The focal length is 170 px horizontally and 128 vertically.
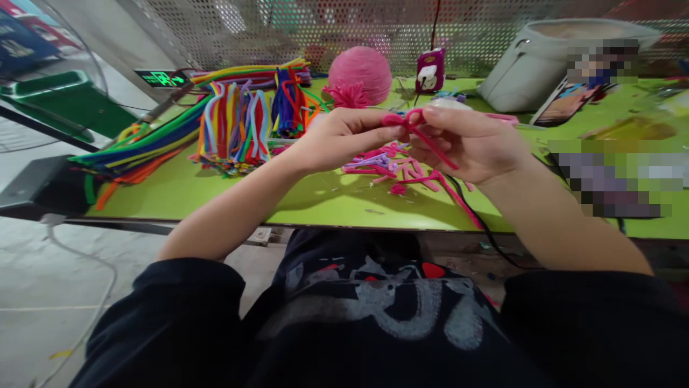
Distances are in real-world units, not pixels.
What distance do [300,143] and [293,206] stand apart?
138mm

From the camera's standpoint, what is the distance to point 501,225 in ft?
0.767

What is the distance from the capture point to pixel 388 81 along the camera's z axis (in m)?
0.401

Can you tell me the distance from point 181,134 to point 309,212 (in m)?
0.339

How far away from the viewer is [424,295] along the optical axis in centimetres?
18.5

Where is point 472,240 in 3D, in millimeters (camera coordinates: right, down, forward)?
(741, 354, 1002)

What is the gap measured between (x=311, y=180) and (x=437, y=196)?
8.30 inches

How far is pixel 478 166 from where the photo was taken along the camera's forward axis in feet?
0.549

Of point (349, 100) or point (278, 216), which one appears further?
point (349, 100)

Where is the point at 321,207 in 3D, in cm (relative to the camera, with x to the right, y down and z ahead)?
(-4.1, 2.5, 25.9)

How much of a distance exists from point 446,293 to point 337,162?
221 mm

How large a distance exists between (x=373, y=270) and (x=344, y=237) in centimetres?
11.6

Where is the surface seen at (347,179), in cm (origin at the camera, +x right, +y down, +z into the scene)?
(-0.1, -3.6, 29.2)

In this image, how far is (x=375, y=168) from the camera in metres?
0.297

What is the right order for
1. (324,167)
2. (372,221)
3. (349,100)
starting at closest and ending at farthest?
(324,167)
(372,221)
(349,100)

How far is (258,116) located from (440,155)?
1.201 ft

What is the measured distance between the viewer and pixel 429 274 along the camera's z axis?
0.827 feet

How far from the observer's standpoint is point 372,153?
1.048ft

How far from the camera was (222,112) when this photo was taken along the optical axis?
329 millimetres

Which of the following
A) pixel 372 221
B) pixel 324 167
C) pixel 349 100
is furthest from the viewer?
pixel 349 100

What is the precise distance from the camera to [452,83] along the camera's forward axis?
483 millimetres

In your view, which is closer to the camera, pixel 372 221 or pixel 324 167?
pixel 324 167
